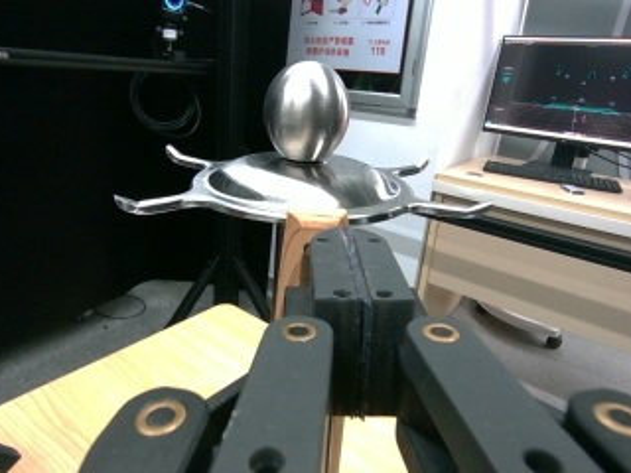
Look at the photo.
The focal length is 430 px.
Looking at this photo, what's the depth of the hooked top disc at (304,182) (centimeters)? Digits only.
14.0
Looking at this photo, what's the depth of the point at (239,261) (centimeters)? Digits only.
170.7
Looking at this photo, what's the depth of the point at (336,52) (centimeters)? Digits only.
152.4
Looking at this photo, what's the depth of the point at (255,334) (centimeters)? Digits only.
73.7
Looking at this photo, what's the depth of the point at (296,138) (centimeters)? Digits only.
15.1
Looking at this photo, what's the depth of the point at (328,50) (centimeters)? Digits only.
154.0
